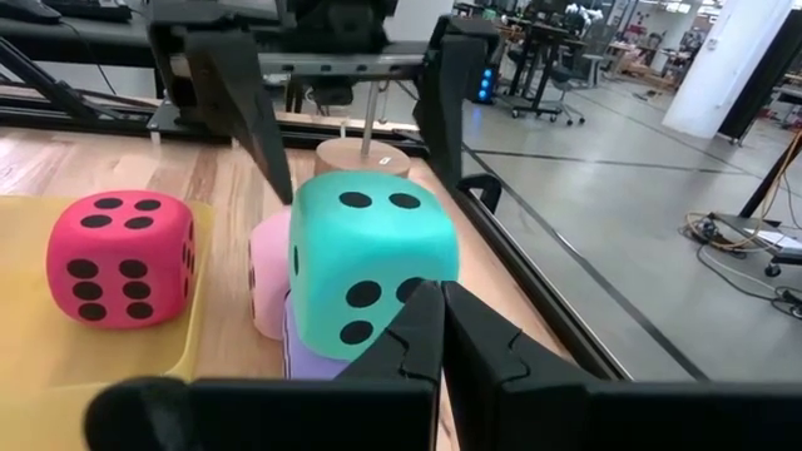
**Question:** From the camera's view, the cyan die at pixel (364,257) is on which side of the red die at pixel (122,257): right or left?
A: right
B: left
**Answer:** A

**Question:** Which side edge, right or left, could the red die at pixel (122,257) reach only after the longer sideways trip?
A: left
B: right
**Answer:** B

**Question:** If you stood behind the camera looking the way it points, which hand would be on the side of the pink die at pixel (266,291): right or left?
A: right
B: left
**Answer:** B

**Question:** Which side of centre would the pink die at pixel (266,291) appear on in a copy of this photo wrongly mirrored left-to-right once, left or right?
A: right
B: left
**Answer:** A

